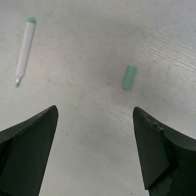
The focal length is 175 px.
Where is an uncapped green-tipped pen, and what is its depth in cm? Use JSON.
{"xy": [24, 52], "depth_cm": 28.0}
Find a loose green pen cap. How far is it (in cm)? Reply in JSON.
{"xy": [129, 77], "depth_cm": 23.5}
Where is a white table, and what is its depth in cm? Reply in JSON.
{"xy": [182, 36], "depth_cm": 21.5}
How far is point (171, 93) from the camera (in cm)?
22.6
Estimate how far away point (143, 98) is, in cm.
23.7
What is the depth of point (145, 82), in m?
0.234
